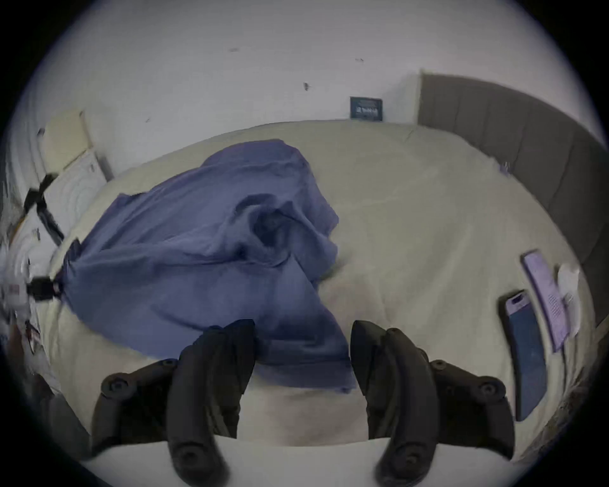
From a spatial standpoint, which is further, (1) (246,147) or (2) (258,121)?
(2) (258,121)

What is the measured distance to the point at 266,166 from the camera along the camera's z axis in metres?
0.279

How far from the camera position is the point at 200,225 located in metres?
0.236

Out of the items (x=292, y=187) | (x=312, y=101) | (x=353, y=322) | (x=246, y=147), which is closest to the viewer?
(x=353, y=322)

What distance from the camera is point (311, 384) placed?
123mm

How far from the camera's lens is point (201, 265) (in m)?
0.212

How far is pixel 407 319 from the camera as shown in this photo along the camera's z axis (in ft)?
0.392

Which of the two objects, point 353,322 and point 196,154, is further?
point 196,154

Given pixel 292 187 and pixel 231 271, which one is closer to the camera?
pixel 231 271

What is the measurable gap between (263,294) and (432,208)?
0.772ft

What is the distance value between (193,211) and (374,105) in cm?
97.9

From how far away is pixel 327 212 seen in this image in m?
0.200

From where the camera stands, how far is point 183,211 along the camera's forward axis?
27.4cm

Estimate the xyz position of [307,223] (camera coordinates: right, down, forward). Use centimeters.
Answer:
(0.3, -2.5, 21.9)

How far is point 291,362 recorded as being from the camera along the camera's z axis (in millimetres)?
133

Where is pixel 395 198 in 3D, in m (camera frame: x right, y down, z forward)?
(0.122, -0.061, 0.217)

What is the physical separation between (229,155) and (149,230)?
20.7 cm

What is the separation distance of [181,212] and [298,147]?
0.971 ft

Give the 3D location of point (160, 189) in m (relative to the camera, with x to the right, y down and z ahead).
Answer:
(-0.306, -0.116, 0.292)

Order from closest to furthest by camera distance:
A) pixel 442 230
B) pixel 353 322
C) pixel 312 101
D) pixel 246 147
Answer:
1. pixel 353 322
2. pixel 442 230
3. pixel 246 147
4. pixel 312 101

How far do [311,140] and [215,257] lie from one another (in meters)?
0.386

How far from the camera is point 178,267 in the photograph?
203mm

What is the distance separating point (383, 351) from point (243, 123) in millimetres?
1058
